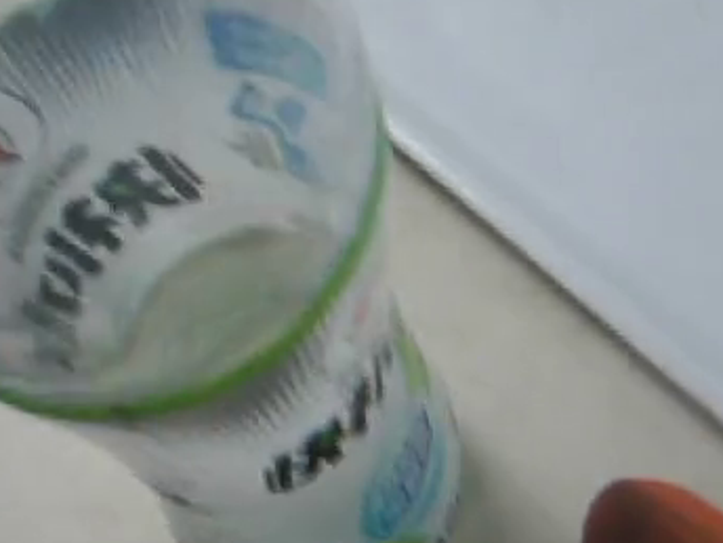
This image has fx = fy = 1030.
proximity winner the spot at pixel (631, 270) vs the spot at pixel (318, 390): spot at pixel (318, 390)
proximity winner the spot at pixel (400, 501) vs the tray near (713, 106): spot at pixel (400, 501)
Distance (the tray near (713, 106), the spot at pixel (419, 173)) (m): 0.084
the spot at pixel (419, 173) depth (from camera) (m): 0.308
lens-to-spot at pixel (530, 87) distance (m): 0.317
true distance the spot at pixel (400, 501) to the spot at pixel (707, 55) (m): 0.176
